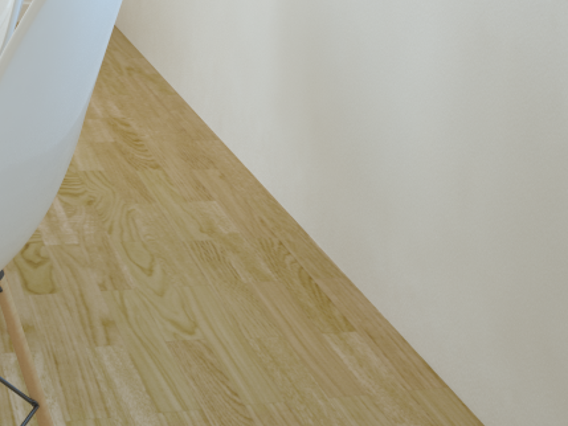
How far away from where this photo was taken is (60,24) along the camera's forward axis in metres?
1.12

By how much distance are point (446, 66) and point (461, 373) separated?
54 cm

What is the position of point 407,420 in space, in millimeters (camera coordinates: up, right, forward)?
(-342, 204, 2056)

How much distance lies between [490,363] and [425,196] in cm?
34

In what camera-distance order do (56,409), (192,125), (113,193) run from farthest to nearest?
(192,125)
(113,193)
(56,409)

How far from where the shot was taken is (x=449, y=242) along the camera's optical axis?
2141mm

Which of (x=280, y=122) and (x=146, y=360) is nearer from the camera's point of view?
(x=146, y=360)

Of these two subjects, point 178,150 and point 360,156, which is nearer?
point 360,156

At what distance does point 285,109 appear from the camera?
2868 millimetres

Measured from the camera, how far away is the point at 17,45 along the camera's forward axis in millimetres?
1081

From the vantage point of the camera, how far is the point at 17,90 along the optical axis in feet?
3.66

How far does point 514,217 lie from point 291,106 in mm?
991

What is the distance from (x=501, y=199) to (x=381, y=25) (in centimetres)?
54

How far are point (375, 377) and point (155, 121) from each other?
1.50 metres

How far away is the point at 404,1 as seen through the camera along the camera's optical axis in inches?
88.5

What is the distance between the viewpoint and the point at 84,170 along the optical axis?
301cm

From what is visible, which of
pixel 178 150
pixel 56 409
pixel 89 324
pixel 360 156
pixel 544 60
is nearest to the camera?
pixel 544 60

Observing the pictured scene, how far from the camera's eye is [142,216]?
9.06ft

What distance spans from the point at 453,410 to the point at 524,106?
0.56 meters

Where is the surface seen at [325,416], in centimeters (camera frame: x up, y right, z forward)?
(-33, 7, 204)

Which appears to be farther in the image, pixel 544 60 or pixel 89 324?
pixel 89 324

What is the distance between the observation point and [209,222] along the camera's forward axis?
109 inches

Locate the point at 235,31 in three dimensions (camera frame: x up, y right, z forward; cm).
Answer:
(50, -13, 320)
